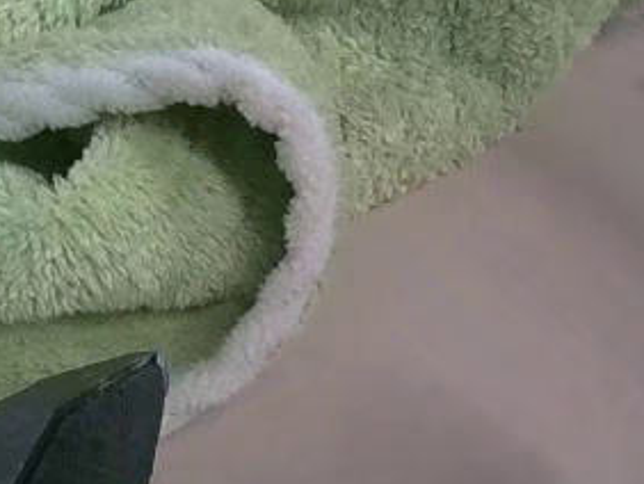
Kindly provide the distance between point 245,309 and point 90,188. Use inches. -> About 1 in.
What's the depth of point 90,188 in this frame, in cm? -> About 11 cm.
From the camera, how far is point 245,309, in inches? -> About 5 in.
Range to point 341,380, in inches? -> About 5 in.
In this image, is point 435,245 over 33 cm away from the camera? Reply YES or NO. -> NO.
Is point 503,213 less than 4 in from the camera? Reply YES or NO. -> NO.
